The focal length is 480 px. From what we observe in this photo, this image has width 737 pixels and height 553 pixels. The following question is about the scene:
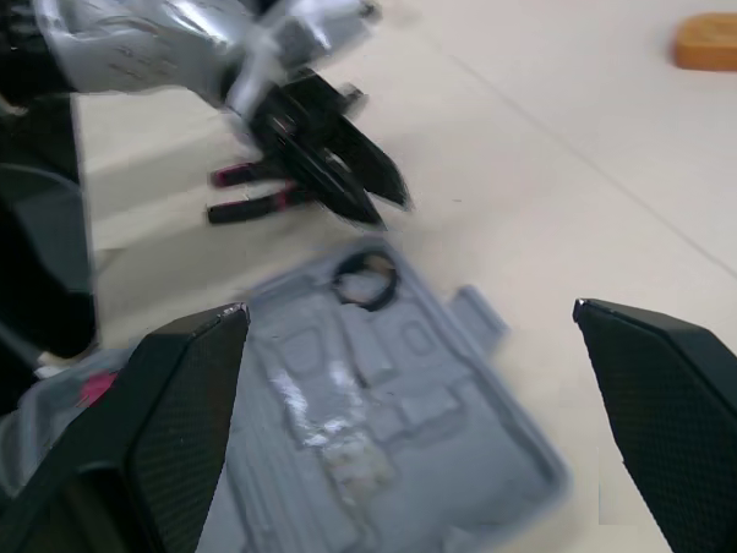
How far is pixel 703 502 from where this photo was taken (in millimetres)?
66

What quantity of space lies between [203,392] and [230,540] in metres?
0.192

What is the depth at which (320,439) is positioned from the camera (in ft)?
0.850

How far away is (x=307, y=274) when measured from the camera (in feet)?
1.084

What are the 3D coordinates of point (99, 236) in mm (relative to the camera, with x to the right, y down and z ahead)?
(-229, -34, 407)

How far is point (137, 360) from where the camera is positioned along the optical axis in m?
0.070

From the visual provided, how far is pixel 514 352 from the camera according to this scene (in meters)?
0.286

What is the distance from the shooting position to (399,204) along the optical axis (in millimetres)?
317

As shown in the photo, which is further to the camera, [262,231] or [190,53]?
[262,231]

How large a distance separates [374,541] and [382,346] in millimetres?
105

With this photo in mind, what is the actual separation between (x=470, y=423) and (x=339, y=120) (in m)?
0.200

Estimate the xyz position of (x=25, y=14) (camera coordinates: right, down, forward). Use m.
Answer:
(-0.196, -0.150, 0.271)

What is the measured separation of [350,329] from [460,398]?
0.260 feet

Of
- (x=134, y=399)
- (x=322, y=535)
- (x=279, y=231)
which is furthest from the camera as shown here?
(x=279, y=231)

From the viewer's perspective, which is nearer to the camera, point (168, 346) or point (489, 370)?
point (168, 346)

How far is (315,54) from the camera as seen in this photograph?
0.875ft

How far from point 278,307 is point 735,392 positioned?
28.0 centimetres

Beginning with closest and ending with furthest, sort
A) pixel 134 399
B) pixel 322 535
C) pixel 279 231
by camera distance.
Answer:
pixel 134 399 → pixel 322 535 → pixel 279 231

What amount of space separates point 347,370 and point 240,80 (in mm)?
185

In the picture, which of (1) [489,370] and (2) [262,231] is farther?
(2) [262,231]

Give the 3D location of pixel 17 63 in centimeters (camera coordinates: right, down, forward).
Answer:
(-20.6, -12.5, 27.7)

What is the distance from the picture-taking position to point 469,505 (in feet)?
0.755

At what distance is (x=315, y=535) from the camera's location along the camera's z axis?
0.228 metres
